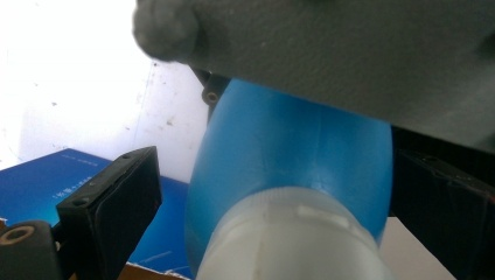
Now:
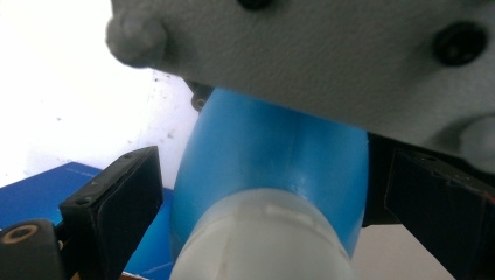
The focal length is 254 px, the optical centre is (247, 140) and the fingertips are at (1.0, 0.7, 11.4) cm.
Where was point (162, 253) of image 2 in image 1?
[161, 241]
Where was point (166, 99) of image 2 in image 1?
[165, 85]
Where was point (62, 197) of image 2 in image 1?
[59, 186]
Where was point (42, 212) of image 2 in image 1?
[36, 200]
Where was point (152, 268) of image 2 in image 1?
[151, 257]
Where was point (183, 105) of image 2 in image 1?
[184, 92]
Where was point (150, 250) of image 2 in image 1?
[147, 239]
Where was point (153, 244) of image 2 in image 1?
[151, 233]
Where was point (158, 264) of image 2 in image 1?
[157, 252]
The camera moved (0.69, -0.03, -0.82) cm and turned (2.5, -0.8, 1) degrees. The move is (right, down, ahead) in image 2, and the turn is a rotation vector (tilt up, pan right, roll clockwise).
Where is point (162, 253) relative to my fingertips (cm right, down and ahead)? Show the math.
In image 1: (161, 241)
Lens distortion: small
Corrected for the turn = (161, 241) rotated by (-2.5, 0.8, -1) degrees = (165, 255)
Disparity in x = 165 - 162 = 3 px, too small to triangulate
Depth ≈ 23.7 cm
Right of the camera ≈ -8.0 cm
Down from the camera ≈ 10.7 cm
From the fingertips = (right, down, depth) - fingertips = (-8.0, 10.7, 23.7) - (1.0, 0.7, 11.4) = (-9.0, 10.0, 12.3) cm
Would closing now pinch that exact spot? no
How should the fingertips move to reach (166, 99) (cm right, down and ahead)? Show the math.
In image 1: (165, 85)
Lens distortion: small
Corrected for the turn = (165, 85) rotated by (-2.5, 0.8, -1) degrees = (169, 98)
Disparity in x = 169 - 166 = 3 px, too small to triangulate
Depth ≈ 33.8 cm
Right of the camera = (x - centre x) * depth / focal length = (166 - 247) * 33.8 / 254 = -10.8 cm
Down from the camera = (y - centre y) * depth / focal length = (99 - 140) * 33.8 / 254 = -5.5 cm
From the fingertips = (right, down, depth) - fingertips = (-10.8, -5.5, 33.8) - (1.0, 0.7, 11.4) = (-11.8, -6.2, 22.4) cm
Would closing now pinch that exact spot? no
